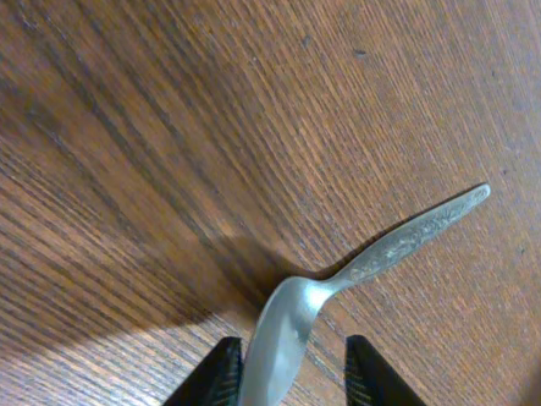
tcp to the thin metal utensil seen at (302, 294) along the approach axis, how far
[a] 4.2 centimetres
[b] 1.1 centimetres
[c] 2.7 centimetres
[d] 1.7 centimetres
[c] 2.7 centimetres
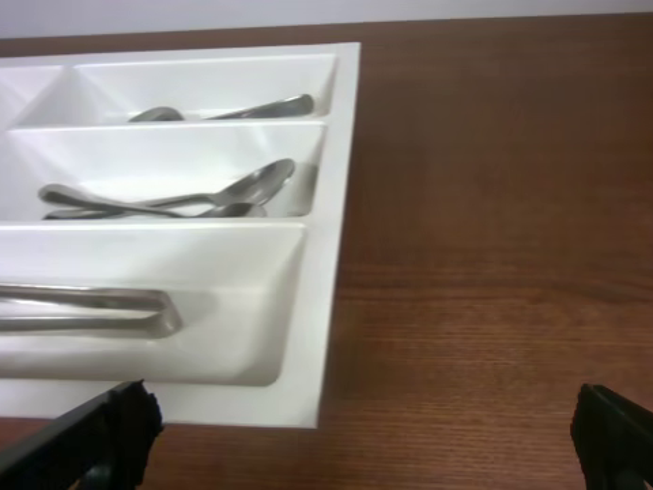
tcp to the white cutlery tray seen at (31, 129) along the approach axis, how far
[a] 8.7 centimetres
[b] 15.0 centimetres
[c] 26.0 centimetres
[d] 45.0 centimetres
[c] 26.0 centimetres
